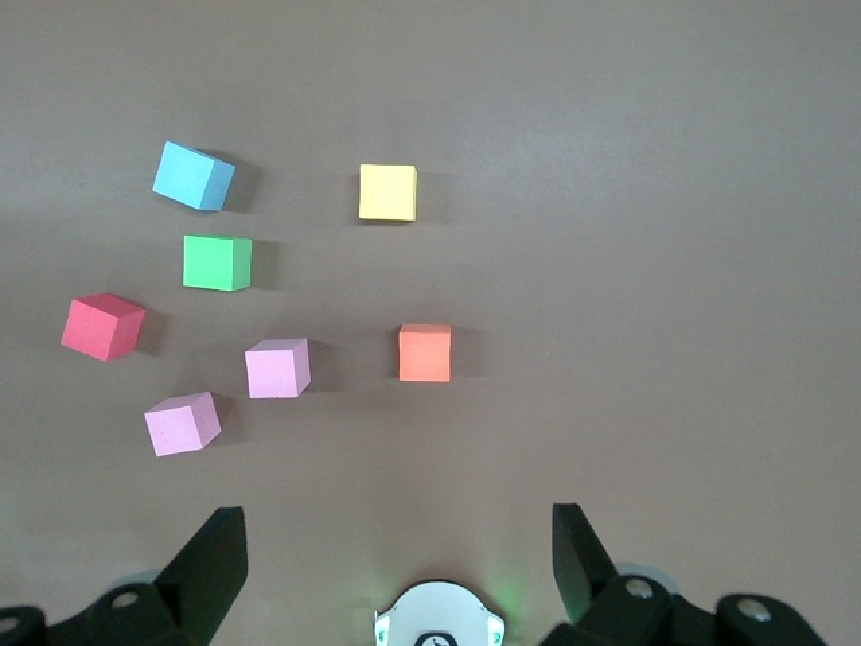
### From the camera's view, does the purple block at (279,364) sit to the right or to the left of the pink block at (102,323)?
right

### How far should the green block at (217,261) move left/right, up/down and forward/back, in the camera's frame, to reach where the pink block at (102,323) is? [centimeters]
14.7 centimetres to the left; 7.3 centimetres down; 1.5 centimetres forward

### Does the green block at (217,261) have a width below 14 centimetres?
yes

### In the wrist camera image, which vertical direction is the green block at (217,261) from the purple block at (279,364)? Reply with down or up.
up

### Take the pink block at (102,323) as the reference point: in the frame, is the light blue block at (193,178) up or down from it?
up

